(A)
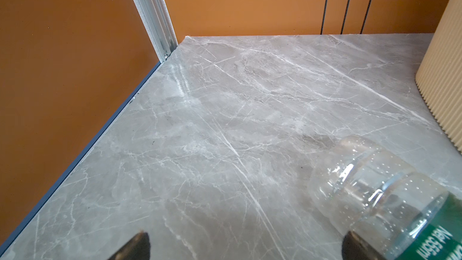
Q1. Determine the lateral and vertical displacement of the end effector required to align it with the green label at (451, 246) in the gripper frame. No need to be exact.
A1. 10 centimeters right; 0 centimeters down

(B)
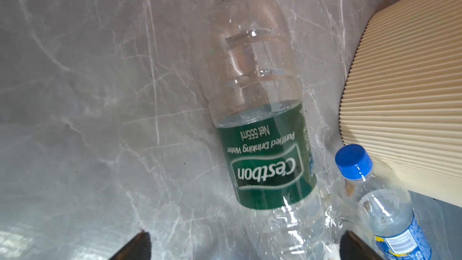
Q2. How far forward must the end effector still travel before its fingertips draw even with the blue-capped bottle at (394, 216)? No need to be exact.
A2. 9 centimeters

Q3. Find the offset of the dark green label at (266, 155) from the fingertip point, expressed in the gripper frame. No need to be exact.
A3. 1 centimeter right; 2 centimeters up; 4 centimeters forward

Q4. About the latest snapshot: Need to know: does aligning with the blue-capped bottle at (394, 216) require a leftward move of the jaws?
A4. no

